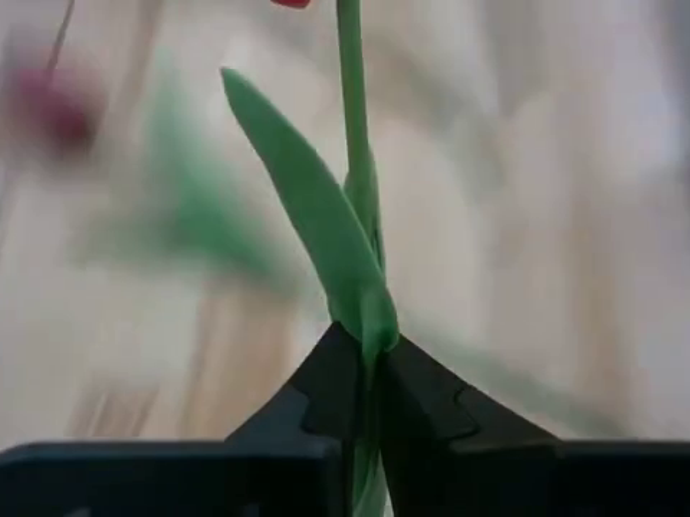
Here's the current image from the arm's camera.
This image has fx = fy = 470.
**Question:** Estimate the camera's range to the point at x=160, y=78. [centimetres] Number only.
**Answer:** 28.3

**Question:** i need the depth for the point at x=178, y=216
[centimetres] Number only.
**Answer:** 25.2

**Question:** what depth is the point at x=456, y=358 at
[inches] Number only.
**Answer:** 10.3

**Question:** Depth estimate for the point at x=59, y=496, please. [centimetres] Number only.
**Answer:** 3.4

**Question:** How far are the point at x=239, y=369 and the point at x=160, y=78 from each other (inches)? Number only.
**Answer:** 7.4

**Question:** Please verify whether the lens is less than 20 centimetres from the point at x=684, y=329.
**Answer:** No.

